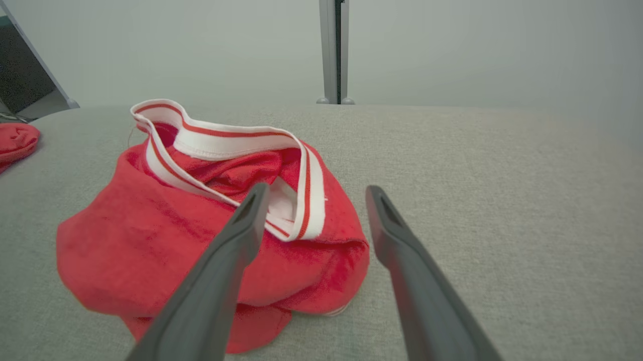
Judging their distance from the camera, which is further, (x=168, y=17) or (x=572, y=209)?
(x=168, y=17)

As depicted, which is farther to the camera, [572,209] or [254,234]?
[572,209]

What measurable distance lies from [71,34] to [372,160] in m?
1.01

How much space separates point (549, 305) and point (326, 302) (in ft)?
0.49

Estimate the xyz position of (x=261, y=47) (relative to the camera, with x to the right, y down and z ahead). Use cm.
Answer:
(-15.3, -33.6, 63.4)

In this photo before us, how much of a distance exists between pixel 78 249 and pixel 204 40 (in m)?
0.68

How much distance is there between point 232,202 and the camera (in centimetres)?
13.7

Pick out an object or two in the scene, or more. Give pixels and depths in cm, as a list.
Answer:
- garment (165, 235): 12.6 cm

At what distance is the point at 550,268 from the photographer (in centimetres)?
17.4

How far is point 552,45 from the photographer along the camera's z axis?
1.642ft

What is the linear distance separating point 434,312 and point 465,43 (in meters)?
0.65

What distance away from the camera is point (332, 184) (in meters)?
0.16

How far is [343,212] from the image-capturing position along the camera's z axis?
151 millimetres

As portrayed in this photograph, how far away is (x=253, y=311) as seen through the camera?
143 millimetres

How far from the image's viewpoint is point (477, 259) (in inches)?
7.13

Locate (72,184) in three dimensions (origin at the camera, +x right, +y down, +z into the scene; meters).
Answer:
(-0.289, 0.009, 0.275)

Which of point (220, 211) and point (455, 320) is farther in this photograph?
point (220, 211)

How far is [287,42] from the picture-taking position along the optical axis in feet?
2.02
